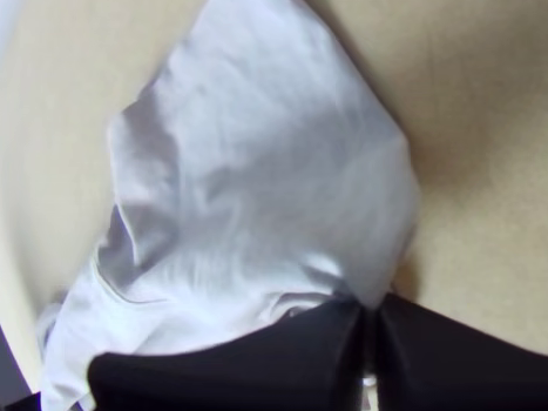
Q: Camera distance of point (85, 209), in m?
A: About 0.287 m.
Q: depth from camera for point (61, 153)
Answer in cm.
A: About 30.0 cm.
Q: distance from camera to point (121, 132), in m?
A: About 0.203 m.
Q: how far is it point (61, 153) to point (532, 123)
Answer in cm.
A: About 32.4 cm.
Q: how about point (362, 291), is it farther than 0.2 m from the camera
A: No.
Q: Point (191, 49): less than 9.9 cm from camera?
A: No.
